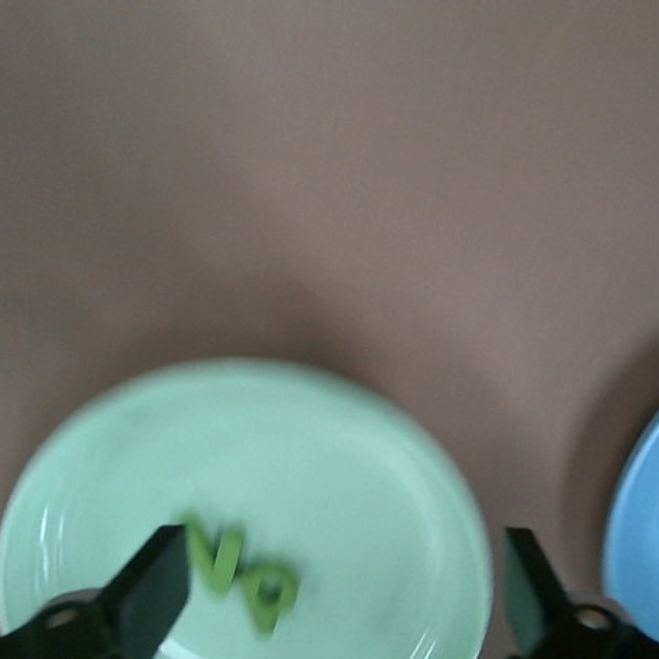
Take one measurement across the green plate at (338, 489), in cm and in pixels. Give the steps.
Physical size: about 18.3 cm
Opposite edges: (3, 525), (482, 525)
Size in pixels = 482 - 3 = 479 px
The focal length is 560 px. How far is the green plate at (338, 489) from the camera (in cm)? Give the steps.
Depth = focal length * physical size / size in pixels = 560 * 18.3 / 479 = 21.4 cm
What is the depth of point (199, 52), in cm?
20.3
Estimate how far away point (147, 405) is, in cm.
21.3
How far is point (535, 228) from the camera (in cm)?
22.3
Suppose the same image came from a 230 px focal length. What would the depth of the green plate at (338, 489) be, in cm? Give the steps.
Depth = focal length * physical size / size in pixels = 230 * 18.3 / 479 = 8.8 cm
